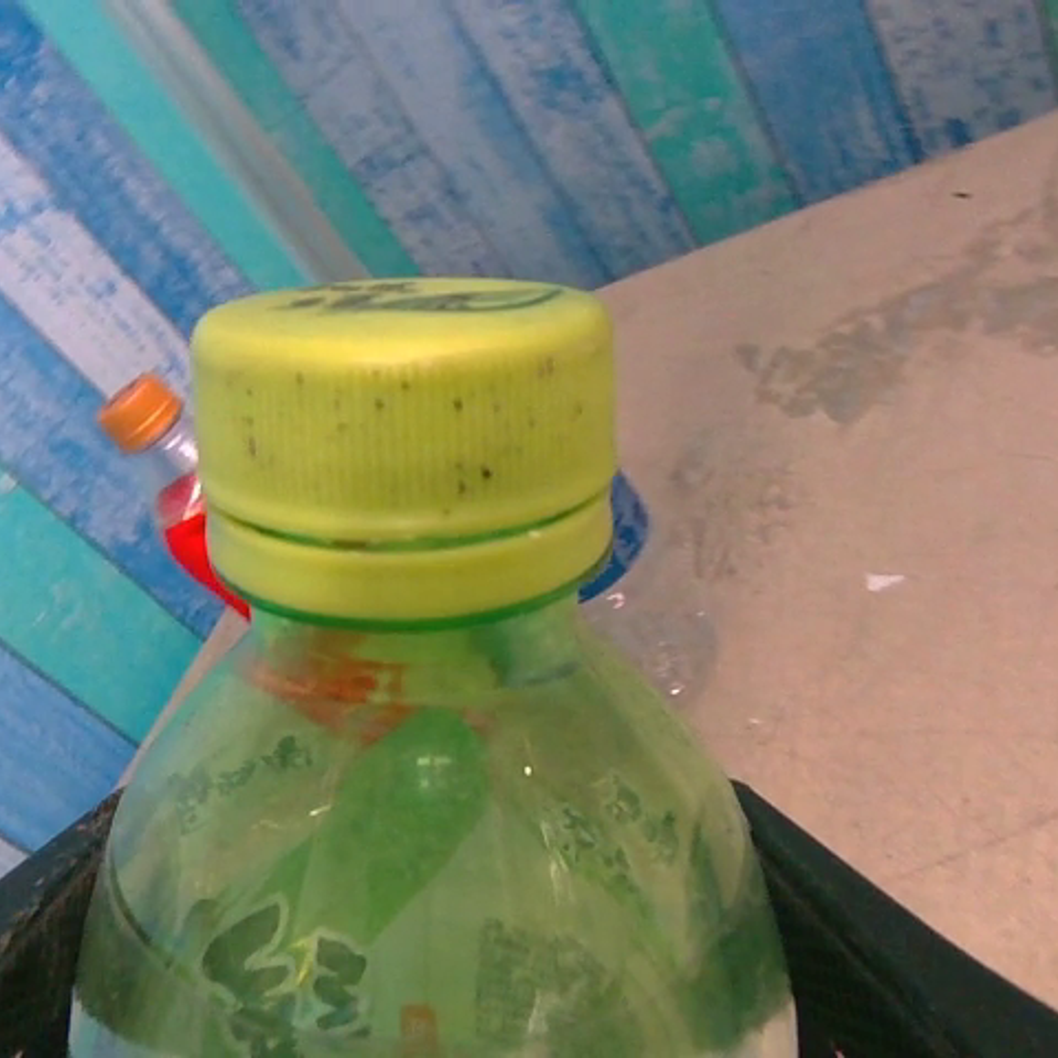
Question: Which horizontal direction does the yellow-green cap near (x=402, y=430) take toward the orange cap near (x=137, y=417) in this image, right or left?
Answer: Left.

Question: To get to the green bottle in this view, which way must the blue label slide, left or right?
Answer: Left.

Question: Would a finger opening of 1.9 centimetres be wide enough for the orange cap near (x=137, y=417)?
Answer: No.

